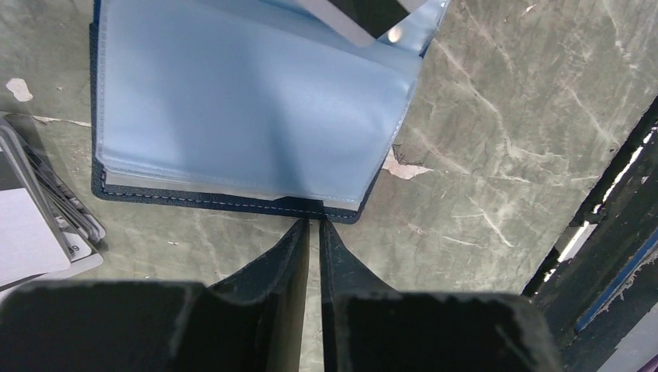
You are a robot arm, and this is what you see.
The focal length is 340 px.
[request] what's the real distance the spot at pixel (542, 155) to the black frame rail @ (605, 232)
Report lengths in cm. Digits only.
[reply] 8.6
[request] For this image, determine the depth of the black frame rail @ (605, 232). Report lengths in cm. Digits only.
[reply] 20.1
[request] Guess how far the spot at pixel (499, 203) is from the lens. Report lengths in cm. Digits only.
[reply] 17.2
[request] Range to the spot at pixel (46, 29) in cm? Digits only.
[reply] 9.8
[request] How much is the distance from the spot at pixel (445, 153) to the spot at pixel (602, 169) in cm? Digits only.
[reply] 9.7
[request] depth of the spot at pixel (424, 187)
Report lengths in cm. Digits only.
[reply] 15.6
